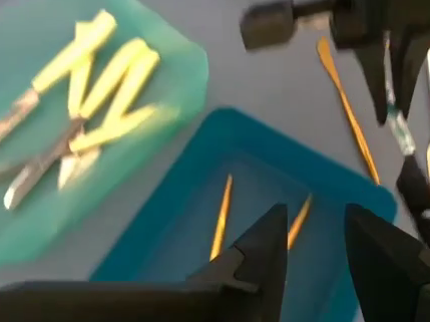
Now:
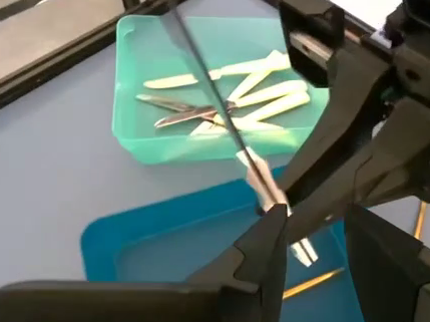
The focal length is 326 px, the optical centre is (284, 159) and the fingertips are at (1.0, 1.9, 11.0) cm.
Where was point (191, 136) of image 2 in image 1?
[63, 187]
